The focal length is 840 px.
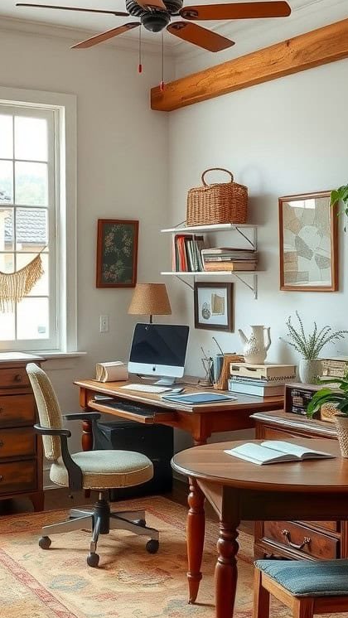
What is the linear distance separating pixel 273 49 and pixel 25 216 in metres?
1.87

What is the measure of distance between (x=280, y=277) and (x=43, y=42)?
212cm

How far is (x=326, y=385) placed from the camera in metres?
3.90

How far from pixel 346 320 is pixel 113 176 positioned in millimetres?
2070

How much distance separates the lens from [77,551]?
415 centimetres

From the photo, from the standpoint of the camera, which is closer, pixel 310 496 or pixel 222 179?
pixel 310 496

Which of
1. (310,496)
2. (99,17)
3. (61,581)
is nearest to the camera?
(310,496)

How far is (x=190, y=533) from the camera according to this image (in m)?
3.38

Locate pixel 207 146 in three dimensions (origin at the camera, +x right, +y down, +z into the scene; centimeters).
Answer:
(22, -105, 548)

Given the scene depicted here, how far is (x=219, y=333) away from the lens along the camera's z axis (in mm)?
5415

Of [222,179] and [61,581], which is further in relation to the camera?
[222,179]

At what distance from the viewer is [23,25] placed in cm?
519

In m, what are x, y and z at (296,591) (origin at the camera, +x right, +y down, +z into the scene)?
(0.37, 0.86, 2.53)

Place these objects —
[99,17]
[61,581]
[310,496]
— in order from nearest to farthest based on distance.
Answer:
[310,496] < [61,581] < [99,17]

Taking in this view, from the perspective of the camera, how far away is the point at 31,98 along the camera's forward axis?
530cm

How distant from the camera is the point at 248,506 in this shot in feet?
8.88

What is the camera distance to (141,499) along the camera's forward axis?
17.1ft

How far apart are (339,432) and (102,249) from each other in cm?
294

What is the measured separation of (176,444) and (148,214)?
160 cm

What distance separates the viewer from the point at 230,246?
5266 millimetres

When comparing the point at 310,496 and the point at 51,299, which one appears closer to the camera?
the point at 310,496

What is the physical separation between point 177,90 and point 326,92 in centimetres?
133

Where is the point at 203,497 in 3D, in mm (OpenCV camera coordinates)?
(119, 760, 3360)
